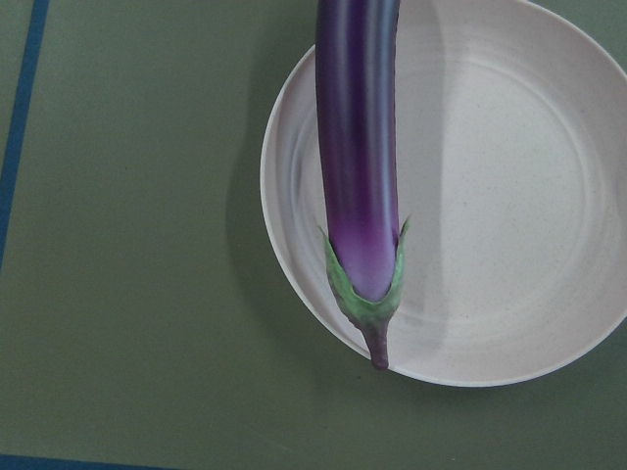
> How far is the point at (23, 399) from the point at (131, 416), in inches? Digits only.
2.5
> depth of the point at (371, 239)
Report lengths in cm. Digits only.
22.0
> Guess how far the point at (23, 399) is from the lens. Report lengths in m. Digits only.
0.262
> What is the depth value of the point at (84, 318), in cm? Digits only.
26.9
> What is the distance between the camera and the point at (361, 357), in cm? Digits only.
26.6
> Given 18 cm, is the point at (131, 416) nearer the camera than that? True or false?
false
